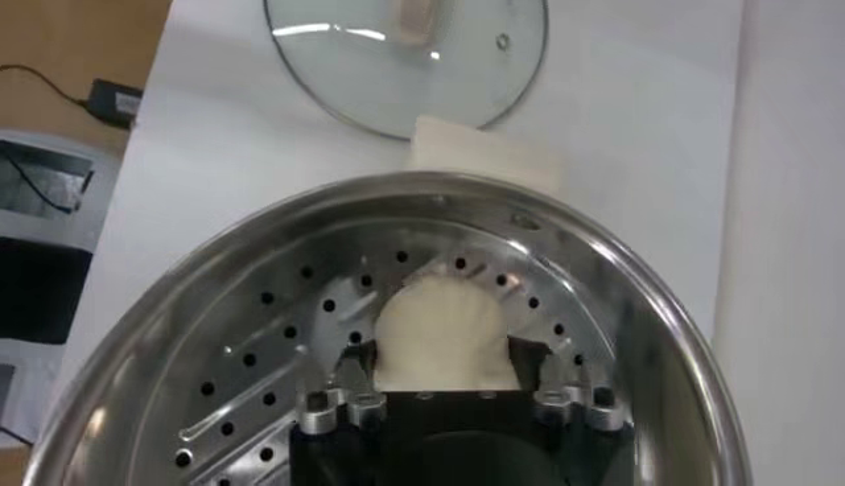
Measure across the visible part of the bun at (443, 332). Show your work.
Physical size: about 7.3 cm
Opposite edges: (375, 332), (507, 332)
Size in pixels = 507 - 375 = 132 px
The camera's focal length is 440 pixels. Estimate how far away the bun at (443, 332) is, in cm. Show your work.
Depth = focal length * physical size / size in pixels = 440 * 7.3 / 132 = 24.3 cm
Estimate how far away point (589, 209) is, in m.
0.444
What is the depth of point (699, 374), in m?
0.219
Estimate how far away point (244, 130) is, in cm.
39.5
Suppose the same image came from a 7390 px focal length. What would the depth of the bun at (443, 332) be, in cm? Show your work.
Depth = focal length * physical size / size in pixels = 7390 * 7.3 / 132 = 408.7 cm
